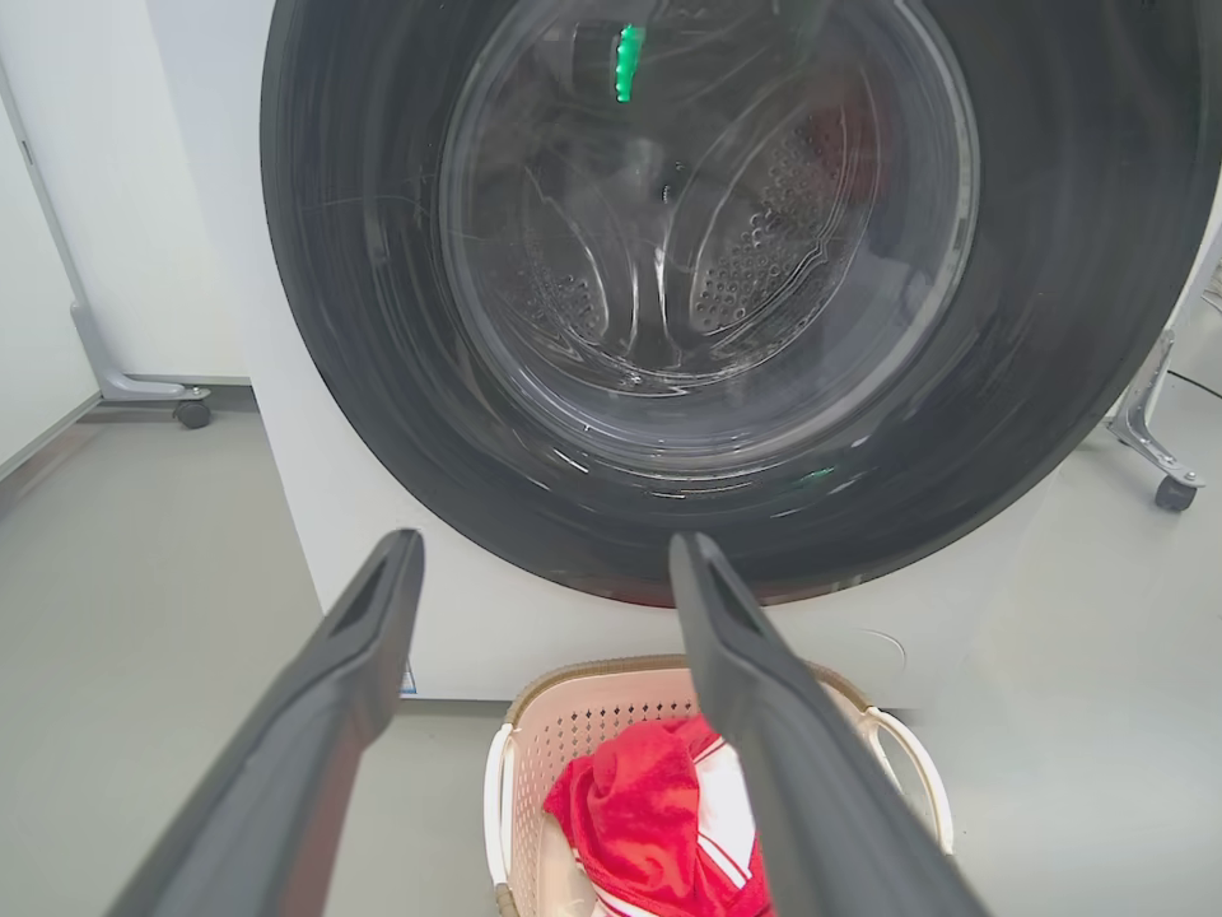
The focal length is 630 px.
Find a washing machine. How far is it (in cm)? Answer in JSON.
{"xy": [696, 265], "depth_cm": 37.0}
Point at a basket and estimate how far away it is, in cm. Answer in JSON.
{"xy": [589, 698], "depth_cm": 45.3}
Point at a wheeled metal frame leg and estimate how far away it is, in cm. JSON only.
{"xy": [1178, 488], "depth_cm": 81.4}
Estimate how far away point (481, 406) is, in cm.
37.5
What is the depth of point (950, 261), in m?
0.318
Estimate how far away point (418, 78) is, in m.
0.289
